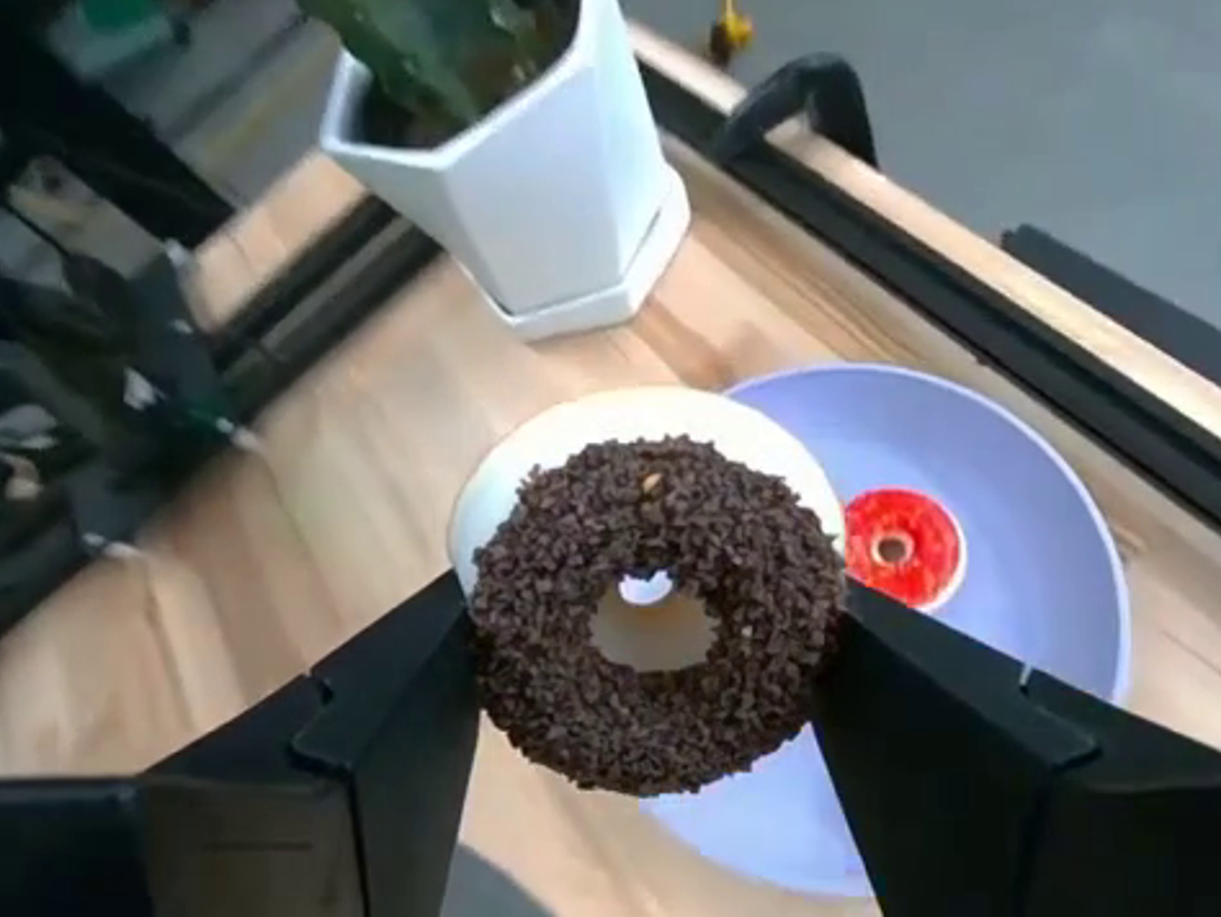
The width across the brown donut at pixel (650, 506) works out to 39 mm.
From the camera's viewpoint, the closer of the brown donut at pixel (650, 506) and the small donut at pixel (902, 529) is the brown donut.
